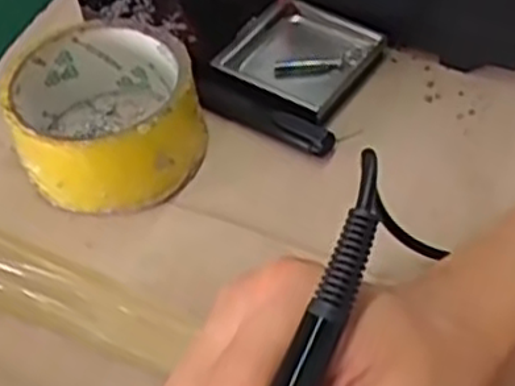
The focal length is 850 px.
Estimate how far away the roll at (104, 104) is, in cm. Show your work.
Edge pixels: (3, 116), (204, 116)
Real span: about 9.5 cm
Span in the image = 204 - 3 = 201 px
Distance = focal length * real span / span in the image = 850 * 9.5 / 201 = 40.2 cm
